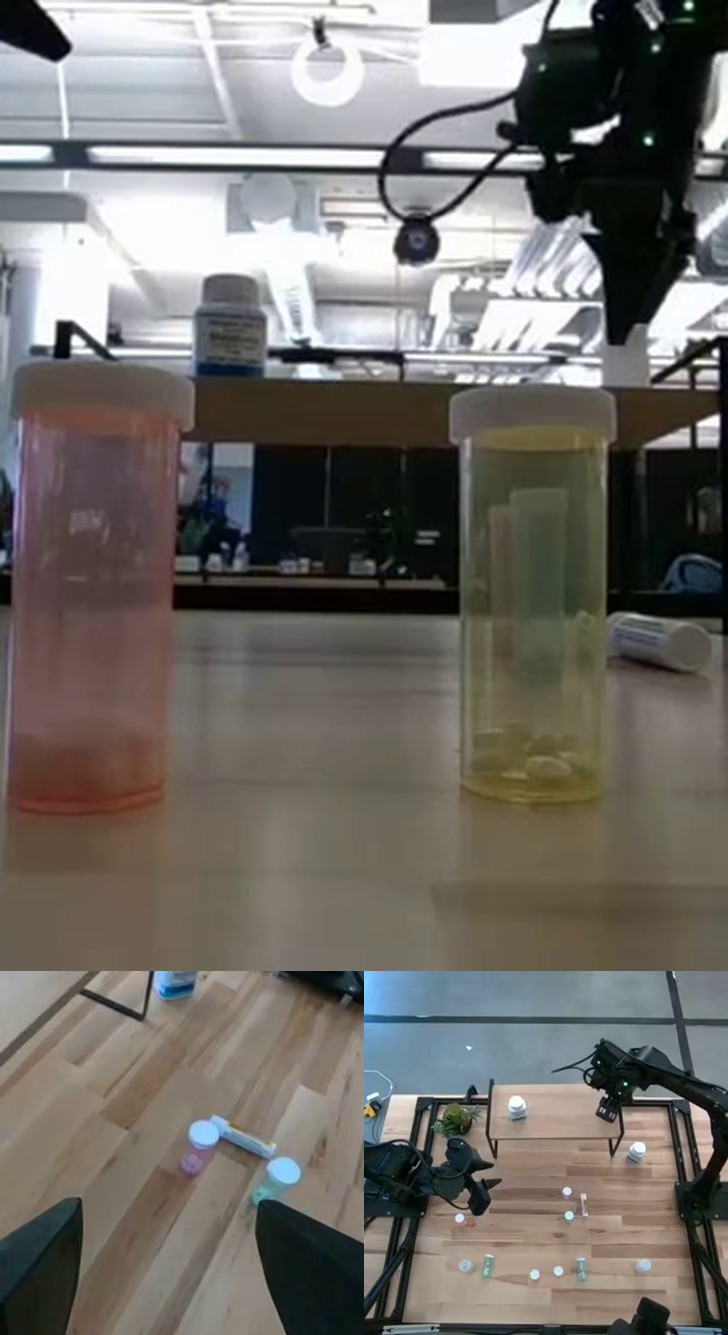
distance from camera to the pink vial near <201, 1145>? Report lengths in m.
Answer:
0.38 m
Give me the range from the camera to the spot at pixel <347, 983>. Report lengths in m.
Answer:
0.61 m
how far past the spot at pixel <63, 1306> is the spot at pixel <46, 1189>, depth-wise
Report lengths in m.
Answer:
0.30 m
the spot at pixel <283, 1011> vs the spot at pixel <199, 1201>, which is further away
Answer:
the spot at pixel <283, 1011>
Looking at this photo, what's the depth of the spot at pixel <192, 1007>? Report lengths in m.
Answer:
0.56 m
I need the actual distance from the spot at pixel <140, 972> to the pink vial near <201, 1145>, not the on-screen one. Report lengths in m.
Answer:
0.33 m
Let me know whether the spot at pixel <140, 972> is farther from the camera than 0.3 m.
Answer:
yes
